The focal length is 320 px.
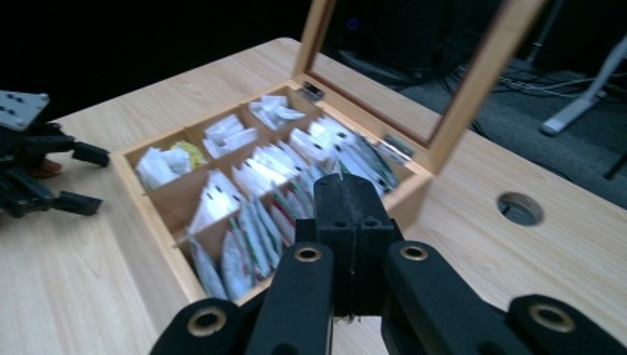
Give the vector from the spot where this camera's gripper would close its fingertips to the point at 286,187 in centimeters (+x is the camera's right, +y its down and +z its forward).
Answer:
(-3.3, 0.2, 18.1)

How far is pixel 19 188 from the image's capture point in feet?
1.037

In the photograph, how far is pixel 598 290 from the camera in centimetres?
29.6

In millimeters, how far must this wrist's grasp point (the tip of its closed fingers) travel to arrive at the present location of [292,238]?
155

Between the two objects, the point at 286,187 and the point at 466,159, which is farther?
the point at 466,159

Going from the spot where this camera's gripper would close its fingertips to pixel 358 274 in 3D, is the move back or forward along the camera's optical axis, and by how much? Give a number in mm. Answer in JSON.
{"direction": "back", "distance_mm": 33}

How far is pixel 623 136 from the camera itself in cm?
145.0

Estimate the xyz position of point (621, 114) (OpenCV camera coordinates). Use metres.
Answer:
(1.505, -0.305, 1.559)

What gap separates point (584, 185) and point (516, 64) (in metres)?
0.956

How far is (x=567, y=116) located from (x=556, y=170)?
0.383 metres

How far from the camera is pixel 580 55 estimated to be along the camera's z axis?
170.7 centimetres

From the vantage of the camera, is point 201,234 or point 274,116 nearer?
point 201,234

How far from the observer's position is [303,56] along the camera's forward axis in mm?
399

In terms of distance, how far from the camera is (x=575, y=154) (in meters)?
1.379

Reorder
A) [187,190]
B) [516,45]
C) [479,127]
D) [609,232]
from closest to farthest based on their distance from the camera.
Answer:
1. [516,45]
2. [187,190]
3. [609,232]
4. [479,127]

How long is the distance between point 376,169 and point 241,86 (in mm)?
351

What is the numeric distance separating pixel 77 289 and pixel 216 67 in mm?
428

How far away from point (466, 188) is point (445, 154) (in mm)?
115

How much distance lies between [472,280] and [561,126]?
1.555 m

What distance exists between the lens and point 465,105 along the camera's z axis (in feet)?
0.894

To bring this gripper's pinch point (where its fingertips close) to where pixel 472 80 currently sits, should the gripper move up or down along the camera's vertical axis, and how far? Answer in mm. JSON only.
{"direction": "up", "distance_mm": 86}

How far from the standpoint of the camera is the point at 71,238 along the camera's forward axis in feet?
1.127

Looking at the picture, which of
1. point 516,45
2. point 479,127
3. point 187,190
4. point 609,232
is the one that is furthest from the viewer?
point 479,127

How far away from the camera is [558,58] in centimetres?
176.5

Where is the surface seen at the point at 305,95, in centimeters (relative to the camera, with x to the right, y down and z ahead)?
(-0.9, -10.1, 39.5)

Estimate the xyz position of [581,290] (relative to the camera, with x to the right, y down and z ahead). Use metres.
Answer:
(0.250, 0.106, 0.297)

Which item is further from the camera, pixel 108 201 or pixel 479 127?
pixel 479 127
